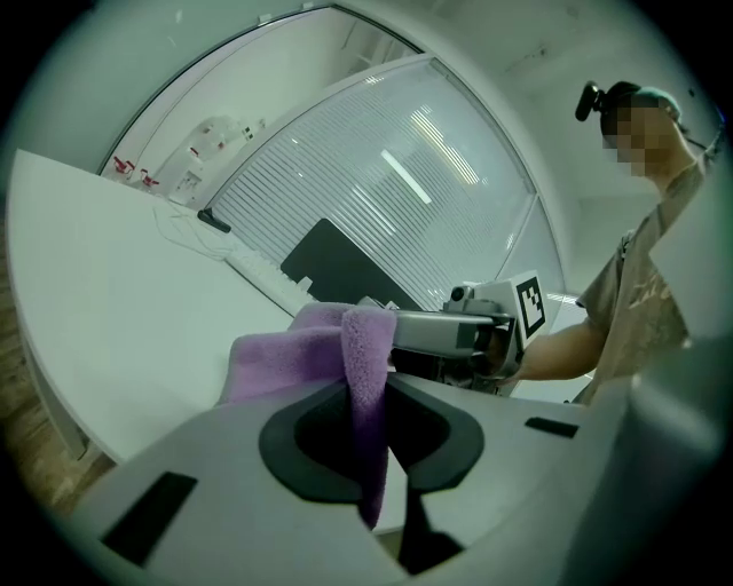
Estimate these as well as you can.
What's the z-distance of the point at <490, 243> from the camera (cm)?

84.4 cm.

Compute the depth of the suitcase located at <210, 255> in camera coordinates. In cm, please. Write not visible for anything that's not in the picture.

not visible

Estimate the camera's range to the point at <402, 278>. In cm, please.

73.0 cm.

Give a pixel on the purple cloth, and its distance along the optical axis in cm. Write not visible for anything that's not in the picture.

<353, 355>, 9.5 cm

